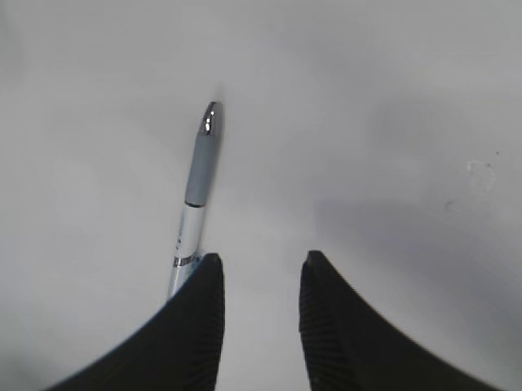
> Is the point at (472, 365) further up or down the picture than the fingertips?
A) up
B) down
B
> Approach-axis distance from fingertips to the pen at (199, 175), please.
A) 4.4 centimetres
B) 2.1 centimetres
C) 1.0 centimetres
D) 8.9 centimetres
D
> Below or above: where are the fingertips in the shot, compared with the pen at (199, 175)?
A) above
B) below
B
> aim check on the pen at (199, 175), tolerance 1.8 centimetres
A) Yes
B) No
B
